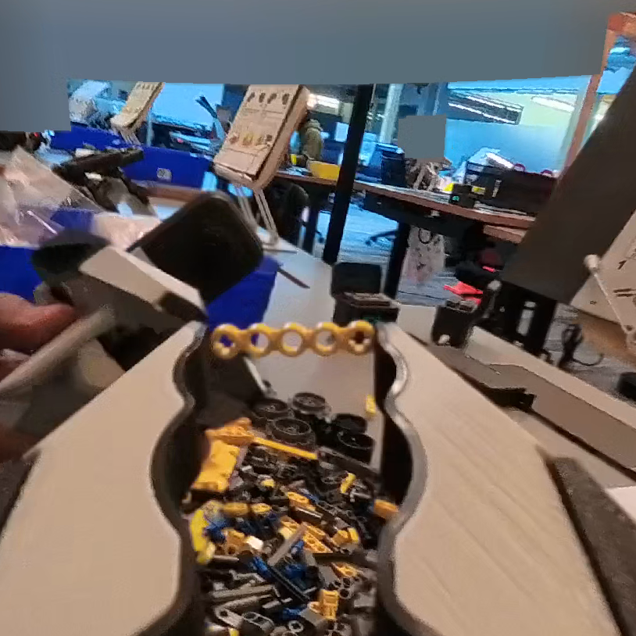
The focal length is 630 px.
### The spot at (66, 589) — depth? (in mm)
70 millimetres or so.

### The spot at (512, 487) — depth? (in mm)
87 millimetres or so.

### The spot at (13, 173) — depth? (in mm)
677 millimetres or so.

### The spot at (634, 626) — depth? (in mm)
67 millimetres or so.

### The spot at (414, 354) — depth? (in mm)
121 millimetres or so.

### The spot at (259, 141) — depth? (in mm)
1476 millimetres or so.

